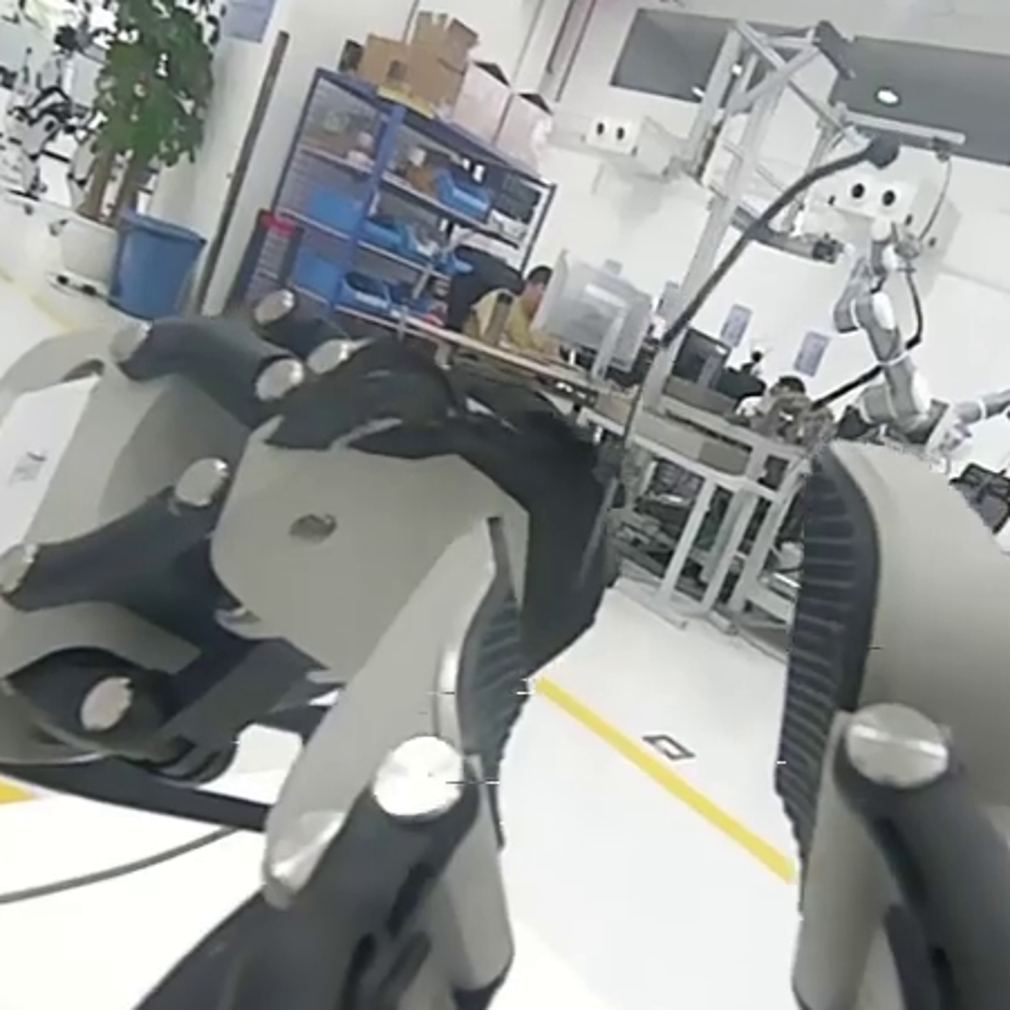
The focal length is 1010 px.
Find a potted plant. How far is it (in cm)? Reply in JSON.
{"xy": [157, 52], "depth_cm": 492.6}
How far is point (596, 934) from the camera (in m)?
1.870
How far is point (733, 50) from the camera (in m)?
4.336
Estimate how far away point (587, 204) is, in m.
6.730
